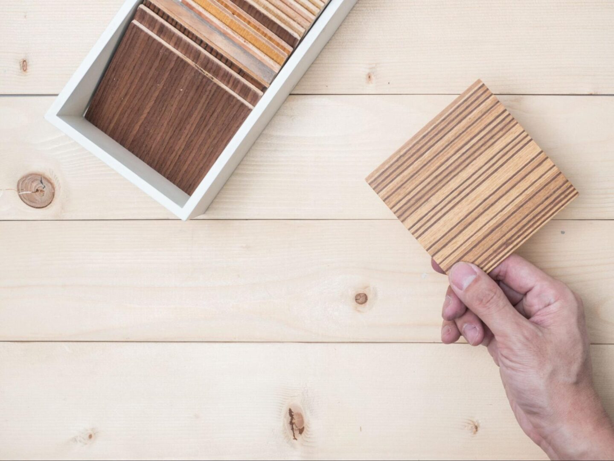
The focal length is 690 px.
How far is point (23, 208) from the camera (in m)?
0.51
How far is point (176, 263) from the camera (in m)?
0.51
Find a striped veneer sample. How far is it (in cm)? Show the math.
Position in the image: (471, 183)
Opposite edges: (366, 180), (576, 191)
Apparent size = sqrt((576 - 366)^2 + (191 - 180)^2) = 210 px
Real size ≈ 13.7 cm
Depth = focal length * real size / apparent size = 690 * 13.7 / 210 = 45.0 cm
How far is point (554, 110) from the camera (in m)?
0.49
